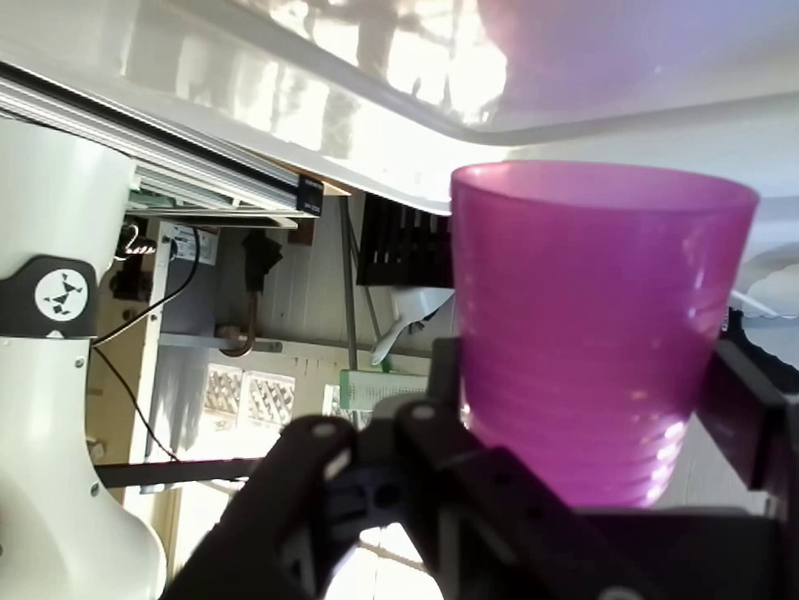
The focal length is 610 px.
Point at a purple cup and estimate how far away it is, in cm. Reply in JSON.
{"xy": [597, 247], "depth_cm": 12.3}
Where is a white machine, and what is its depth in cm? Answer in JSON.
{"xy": [31, 184], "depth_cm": 41.2}
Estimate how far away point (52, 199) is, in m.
0.423
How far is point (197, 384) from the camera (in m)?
2.088
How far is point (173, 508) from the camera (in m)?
2.247
